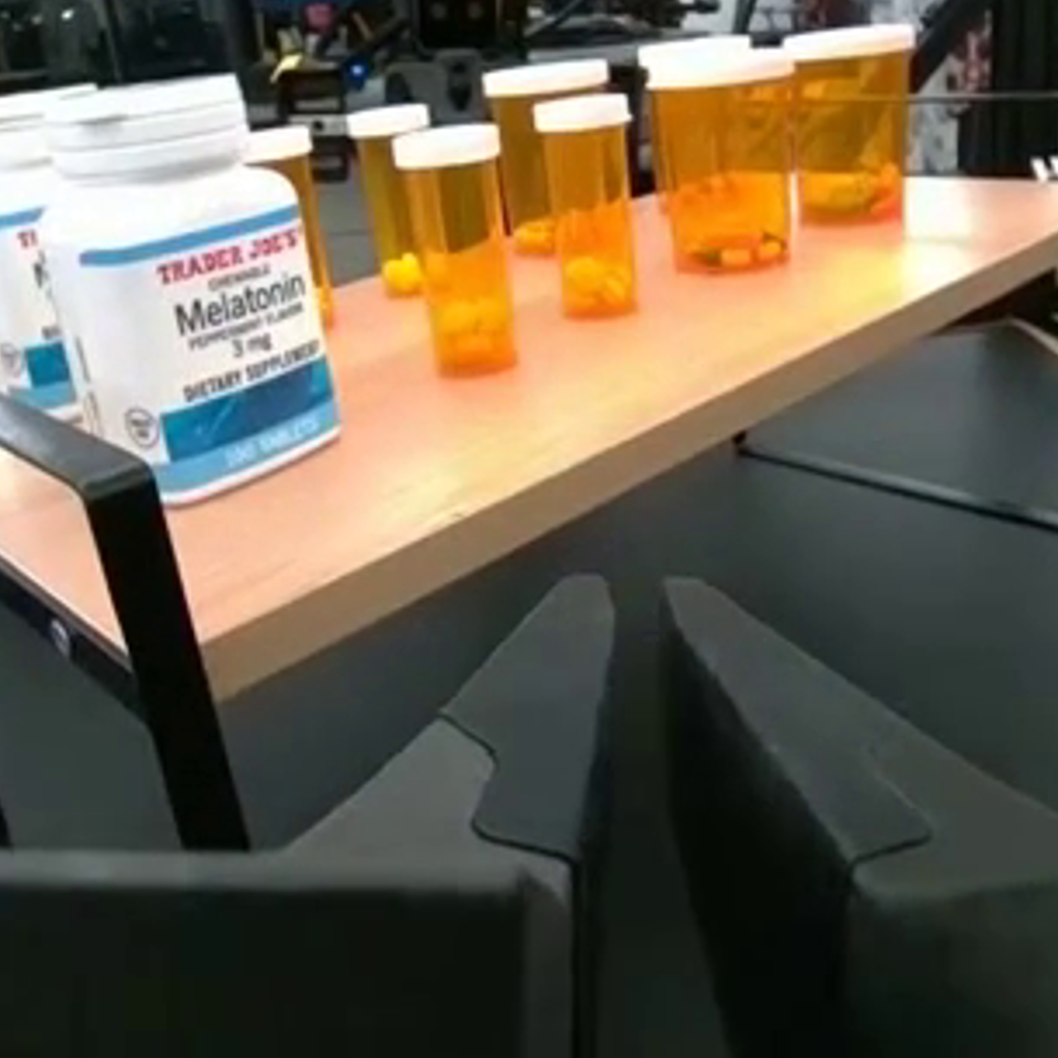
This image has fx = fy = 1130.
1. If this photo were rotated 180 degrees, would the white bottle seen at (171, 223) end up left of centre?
no
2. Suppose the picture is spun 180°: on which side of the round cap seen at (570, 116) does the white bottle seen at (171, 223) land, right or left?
right
